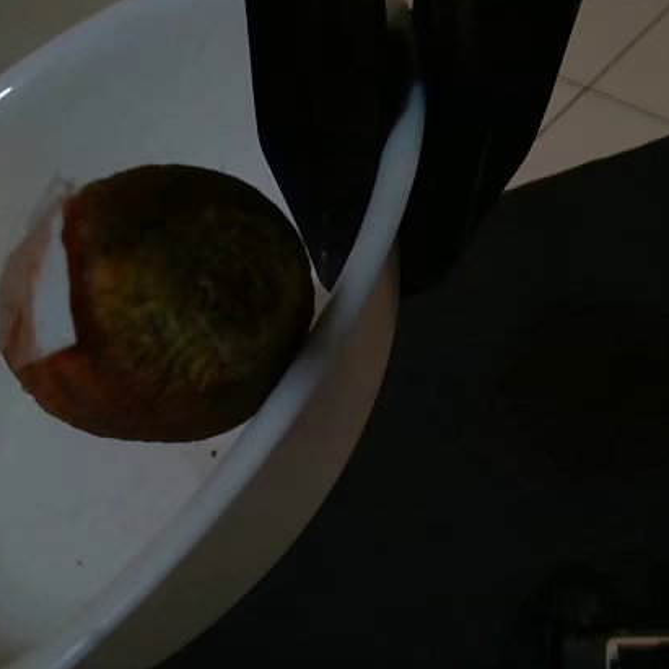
the round brown-green fruit width, estimated (meters) ... 0.027
the white bowl vs the round brown-green fruit nearer ... round brown-green fruit
estimated 3D distance, the round brown-green fruit at pixel x=189, y=274 to the white bowl at pixel x=2, y=559 (meters) ... 0.104
